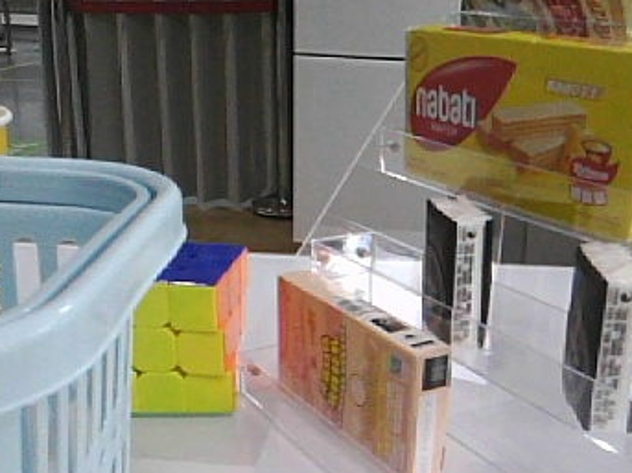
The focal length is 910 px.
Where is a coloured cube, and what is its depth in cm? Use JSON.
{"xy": [187, 324], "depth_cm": 55.2}
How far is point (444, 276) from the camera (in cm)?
49.3
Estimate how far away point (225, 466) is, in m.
0.53
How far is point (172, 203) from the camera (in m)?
0.35
